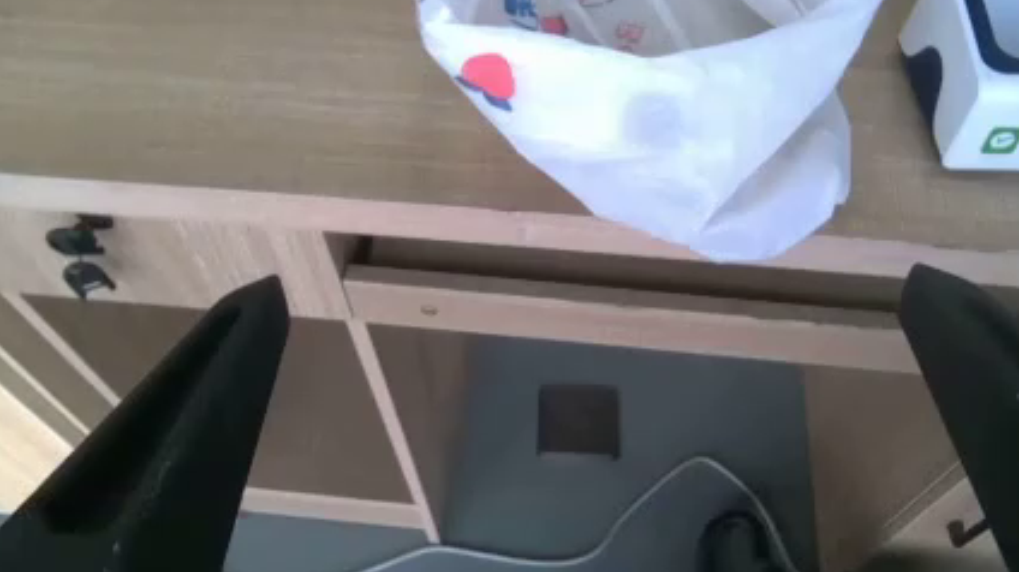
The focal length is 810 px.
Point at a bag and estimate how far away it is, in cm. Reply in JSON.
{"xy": [642, 30], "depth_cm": 51.2}
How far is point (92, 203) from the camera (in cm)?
45.7
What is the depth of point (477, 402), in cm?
117.5
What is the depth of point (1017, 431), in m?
0.100
